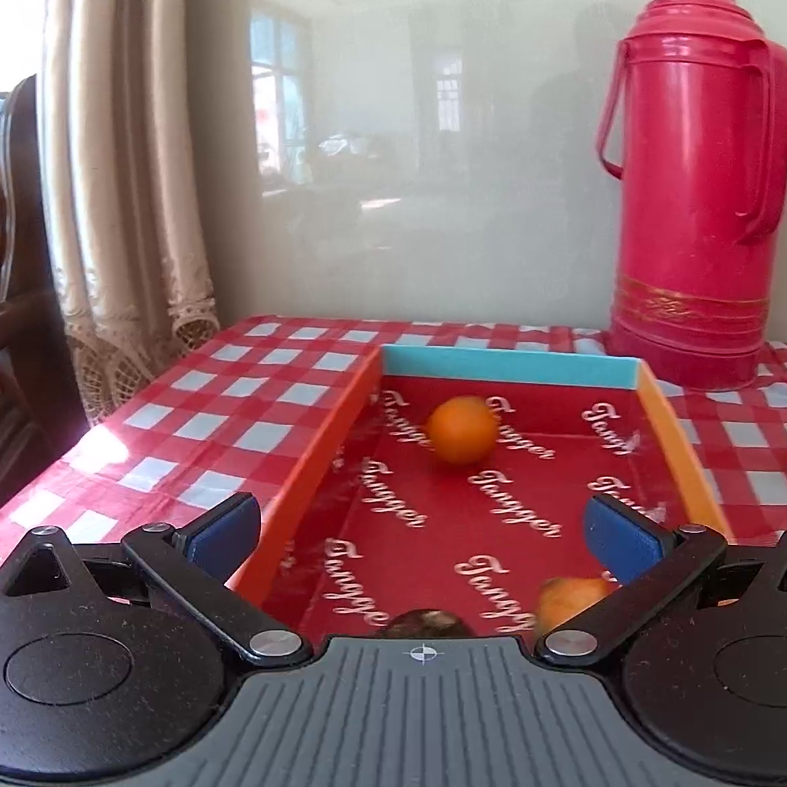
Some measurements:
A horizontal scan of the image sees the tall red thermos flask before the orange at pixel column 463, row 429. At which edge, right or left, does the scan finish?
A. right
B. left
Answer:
B
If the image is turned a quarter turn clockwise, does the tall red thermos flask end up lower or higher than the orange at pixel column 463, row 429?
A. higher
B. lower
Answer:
B
